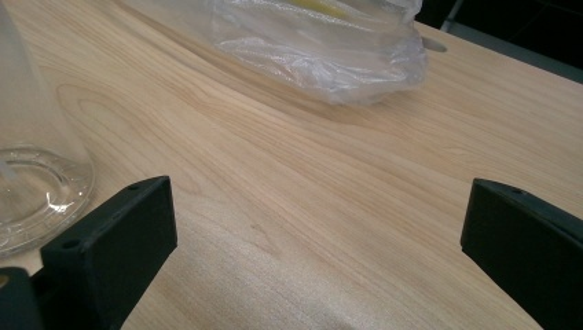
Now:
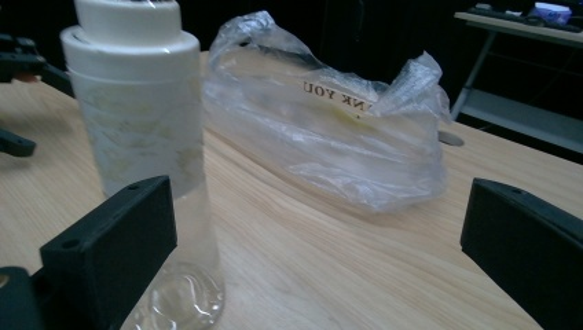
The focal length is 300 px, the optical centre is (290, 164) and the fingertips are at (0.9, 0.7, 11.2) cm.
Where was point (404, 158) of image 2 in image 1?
[375, 26]
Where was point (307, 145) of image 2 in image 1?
[244, 9]
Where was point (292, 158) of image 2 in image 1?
[225, 32]
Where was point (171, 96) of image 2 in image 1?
out of view
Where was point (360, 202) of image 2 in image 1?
[313, 87]
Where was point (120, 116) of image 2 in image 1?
out of view
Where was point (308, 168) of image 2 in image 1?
[246, 44]
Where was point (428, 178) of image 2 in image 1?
[404, 58]
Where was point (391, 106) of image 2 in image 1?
out of view
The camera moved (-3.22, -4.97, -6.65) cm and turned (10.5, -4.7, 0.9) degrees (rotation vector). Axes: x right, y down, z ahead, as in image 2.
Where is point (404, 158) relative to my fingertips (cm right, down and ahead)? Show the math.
In image 1: (375, 26)
Lens distortion: small
With the camera's turn undone = (375, 26) rotated by (-10.5, 4.7, -0.9) degrees = (394, 84)
Shift in y = 84 − 158 = -74 px
Pixels from centre = 84 − 164 = -80 px
Depth = (focal length × move down − pixels from centre × move ahead) ÷ shift = (300 × (-4.97) − (-80) × (-6.65)) ÷ (-74) = (-1491 − 532) ÷ (-74) = -2023 ÷ (-74) = 27.3 cm
Right of the camera = (x − centre x) × depth ÷ focal length = (404 − 290) × 27.3 ÷ 300 = 10.4 cm
Down from the camera = (y − centre y) × depth ÷ focal length = (158 − 164) × 27.3 ÷ 300 = -0.5 cm
From the fingertips = (right, down, depth) − fingertips = (10.4, -0.5, 27.3) − (0.9, 0.7, 11.2) = (9.5, -1.2, 16.1) cm
If I closed now, would that point be between the fingertips? no
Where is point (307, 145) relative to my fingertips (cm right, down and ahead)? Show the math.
In image 1: (244, 9)
Lens distortion: small
With the camera's turn undone = (244, 9) rotated by (-10.5, 4.7, -0.9) degrees = (270, 75)
Shift in y = 75 − 145 = -70 px
Pixels from centre = 75 − 164 = -89 px
Depth = (focal length × move down − pixels from centre × move ahead) ÷ shift = (300 × (-4.97) − (-89) × (-6.65)) ÷ (-70) = (-1491 − 591.85) ÷ (-70) = -2082.85 ÷ (-70) = 29.8 cm
Right of the camera = (x − centre x) × depth ÷ focal length = (307 − 290) × 29.8 ÷ 300 = 1.7 cm
Down from the camera = (y − centre y) × depth ÷ focal length = (145 − 164) × 29.8 ÷ 300 = -1.9 cm
From the fingertips = (right, down, depth) − fingertips = (1.7, -1.9, 29.8) − (0.9, 0.7, 11.2) = (0.8, -2.6, 18.6) cm
If I closed now, would that point be between the fingertips? no
